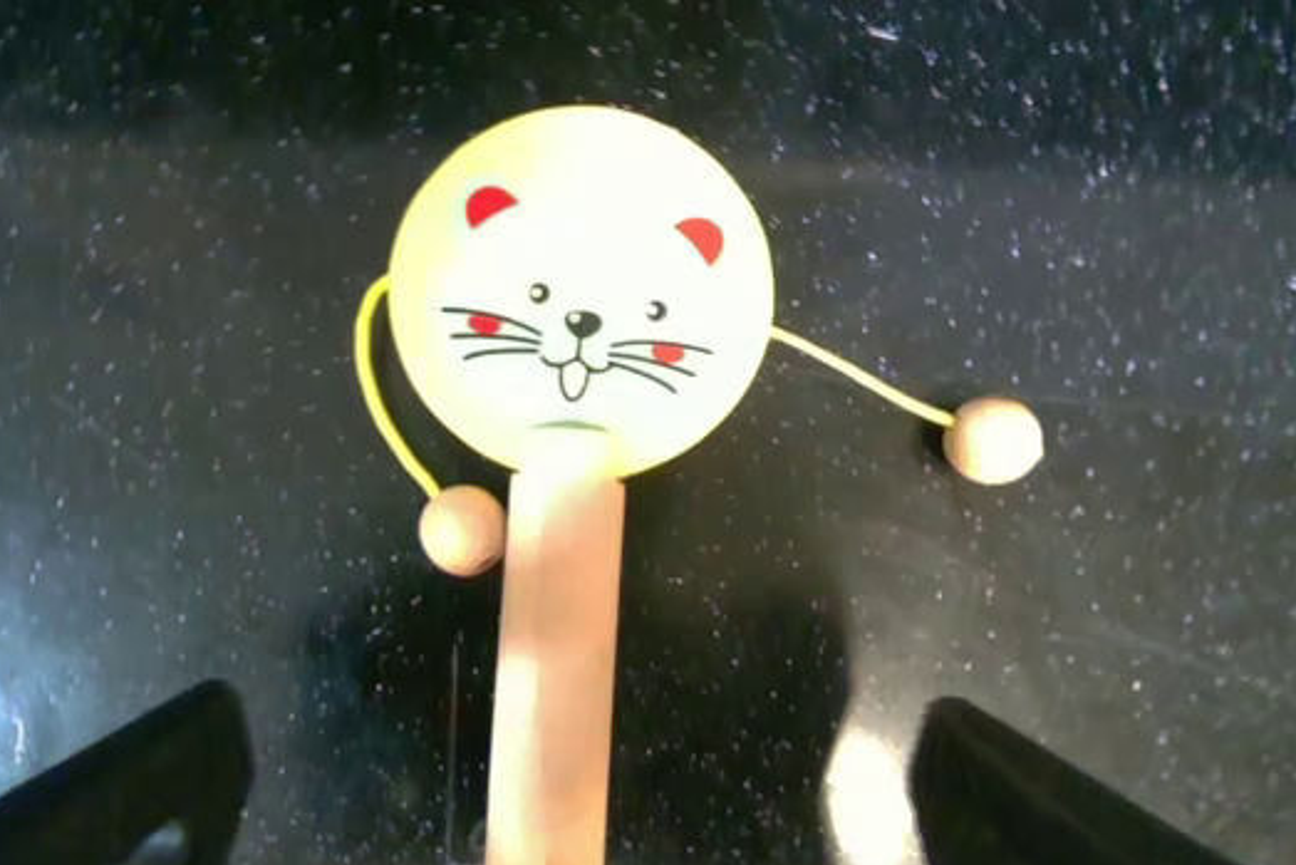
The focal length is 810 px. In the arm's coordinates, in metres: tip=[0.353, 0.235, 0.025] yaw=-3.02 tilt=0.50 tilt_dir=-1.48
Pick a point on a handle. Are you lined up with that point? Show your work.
Handle: pixel (546, 695)
Spot straight below the gripper: (583, 703)
Error right in the picture ≈ -0.005 m
Error up in the picture ≈ 0.001 m
Picture right, in the arm's axes = (cos(yaw), sin(yaw)) = (cos(-3.02), sin(-3.02)) = (-0.993, -0.121)
Picture up, in the arm's axes = (-sin(yaw), cos(yaw)) = (0.121, -0.993)
Move = error right · picture right + error up · picture up = -0.005 · (-0.993, -0.121) + 0.001 · (0.121, -0.993) = (0.005, 0.000) m
New position = tip + move = (0.353, 0.235) + (0.005, 0.000) = (0.358, 0.235) m
Distance to move = √(0.005² + 0.000²) = 0.005 m
Lined up (within 0.02 m)? 0.005 < 0.02, so yes
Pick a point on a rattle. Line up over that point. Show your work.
Rattle: pixel (583, 293)
Spot straight below the gripper: (583, 703)
Error right in the picture ≈ -0.002 m
Error up in the picture ≈ 0.050 m
Picture right, in the arm's axes = (cos(yaw), sin(yaw)) = (cos(-3.02), sin(-3.02)) = (-0.993, -0.121)
Picture up, in the arm's axes = (-sin(yaw), cos(yaw)) = (0.121, -0.993)
Move = error right · picture right + error up · picture up = -0.002 · (-0.993, -0.121) + 0.050 · (0.121, -0.993) = (0.008, -0.049) m
New position = tip + move = (0.353, 0.235) + (0.008, -0.049) = (0.361, 0.186) m
Distance to move = √(0.008² + (-0.049)²) = 0.050 m
Lined up before the move (within 0.02 m)? 0.050 ≥ 0.02, so no
